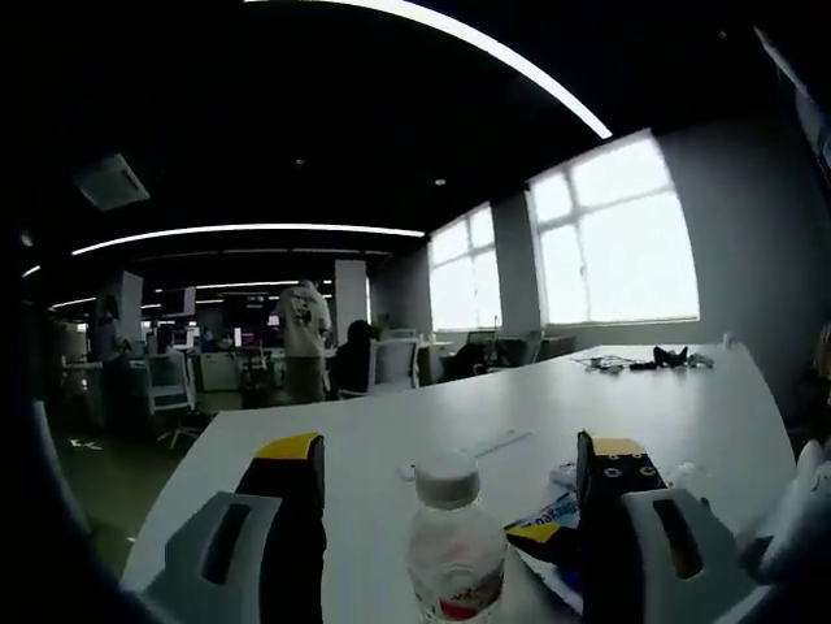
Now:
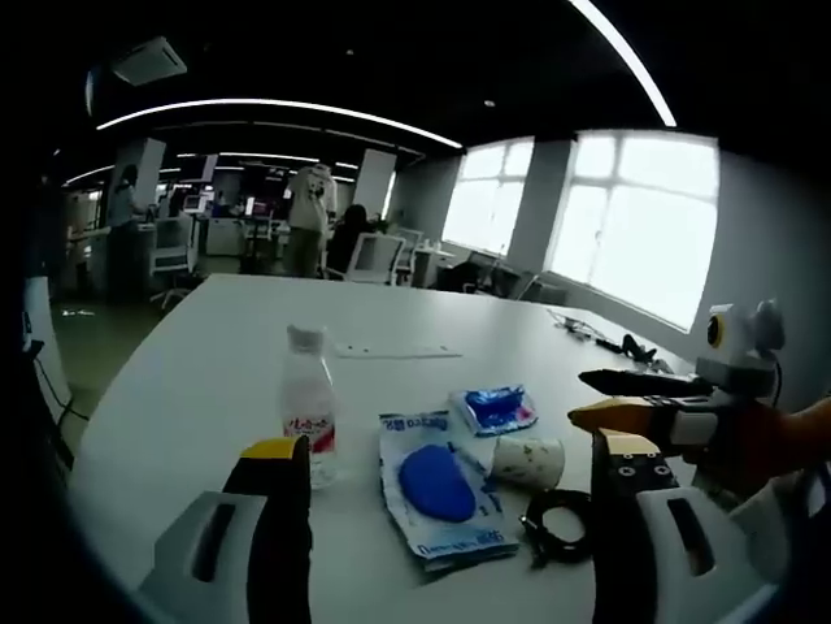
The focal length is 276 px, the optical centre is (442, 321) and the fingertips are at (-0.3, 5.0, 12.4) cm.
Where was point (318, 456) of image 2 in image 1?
[488, 609]
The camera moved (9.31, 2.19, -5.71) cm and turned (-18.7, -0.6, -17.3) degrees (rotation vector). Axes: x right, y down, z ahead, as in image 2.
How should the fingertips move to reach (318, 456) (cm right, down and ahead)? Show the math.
Match in image 1: (488, 609)
Lens distortion: too large to triangulate
Depth ≈ 20.7 cm
Right of the camera ≈ -11.1 cm
Down from the camera ≈ 12.1 cm
From the fingertips = (right, down, depth) - fingertips = (-11.1, 12.1, 20.7) - (-0.3, 5.0, 12.4) = (-10.8, 7.1, 8.3) cm
Would the fingertips close on that exact spot? no
